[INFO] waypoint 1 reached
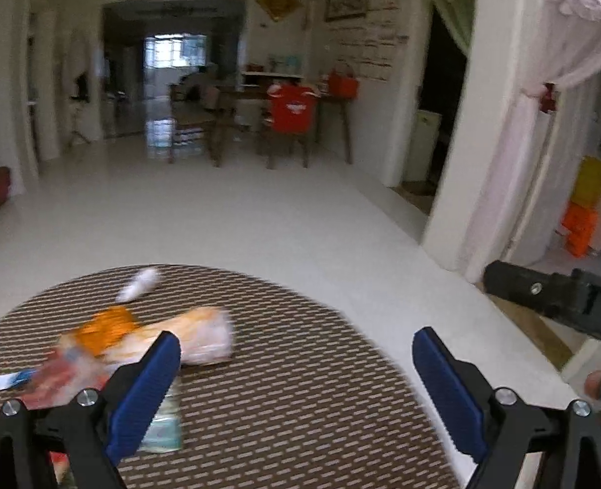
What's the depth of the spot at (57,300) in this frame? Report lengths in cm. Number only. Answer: 31.0
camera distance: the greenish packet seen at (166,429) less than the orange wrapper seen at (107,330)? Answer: yes
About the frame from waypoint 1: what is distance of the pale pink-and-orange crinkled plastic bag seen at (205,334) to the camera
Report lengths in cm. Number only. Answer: 26.9
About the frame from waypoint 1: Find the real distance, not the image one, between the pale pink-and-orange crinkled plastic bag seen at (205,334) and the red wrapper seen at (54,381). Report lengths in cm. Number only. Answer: 16.7
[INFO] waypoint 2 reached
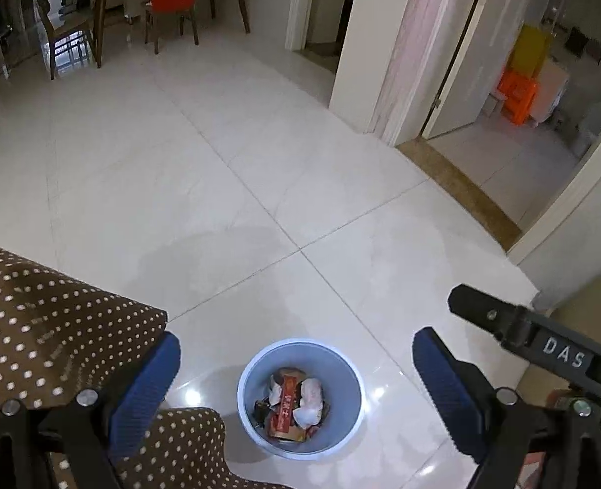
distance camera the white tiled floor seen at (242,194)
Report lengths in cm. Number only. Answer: 115.8
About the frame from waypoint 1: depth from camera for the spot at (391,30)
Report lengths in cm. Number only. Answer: 226.9
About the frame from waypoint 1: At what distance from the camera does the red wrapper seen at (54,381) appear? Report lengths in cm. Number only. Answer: 19.8
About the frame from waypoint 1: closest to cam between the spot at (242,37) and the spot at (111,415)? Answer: spot at (111,415)
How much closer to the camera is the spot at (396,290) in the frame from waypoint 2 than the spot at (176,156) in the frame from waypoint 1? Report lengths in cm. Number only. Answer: 197.5
